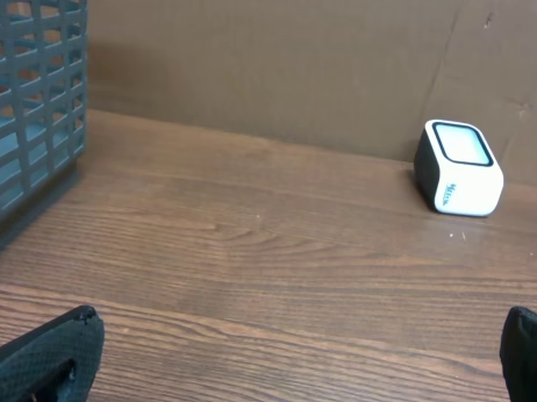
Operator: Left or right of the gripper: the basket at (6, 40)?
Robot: Left
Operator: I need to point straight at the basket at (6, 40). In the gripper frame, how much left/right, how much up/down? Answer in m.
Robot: Left 0.203 m, up 0.054 m
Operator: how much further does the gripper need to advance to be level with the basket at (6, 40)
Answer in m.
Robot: 0.210 m
